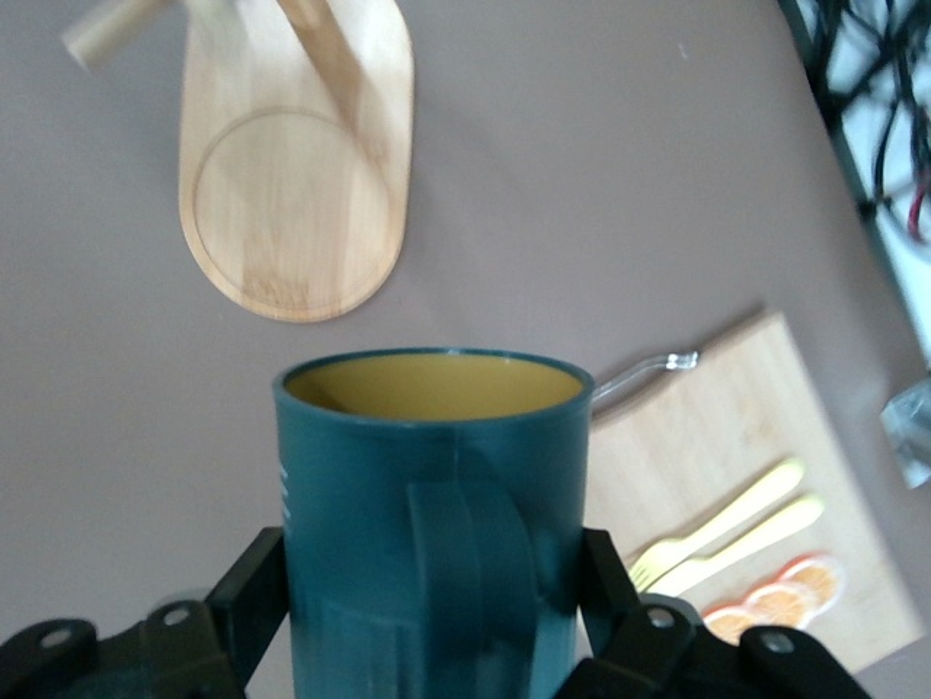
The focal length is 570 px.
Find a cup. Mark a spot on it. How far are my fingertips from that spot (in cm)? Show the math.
Where the fingertips would meet: at (434, 569), depth: about 16.4 cm
Cup: at (434, 462), depth: about 10.7 cm
Forward = object depth - fingertip depth = 10.7 - 16.4 = -5.7 cm
Right of the fingertips: about 0.4 cm
Down from the fingertips: about -4.2 cm
Total distance = sqrt(forward^2 + right^2 + down^2) = sqrt((-5.7)^2 + 0.4^2 + (-4.2)^2) = 7.1 cm
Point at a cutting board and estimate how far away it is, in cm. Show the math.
Location: (298, 101)
Edge pixels: (179, 160), (409, 160)
Size in pixels = 409 - 179 = 230 px
Physical size: about 13.8 cm
Depth = focal length * physical size / size in pixels = 570 * 13.8 / 230 = 34.2 cm
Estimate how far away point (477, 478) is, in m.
0.11
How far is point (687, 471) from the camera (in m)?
0.41
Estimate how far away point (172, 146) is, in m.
0.34
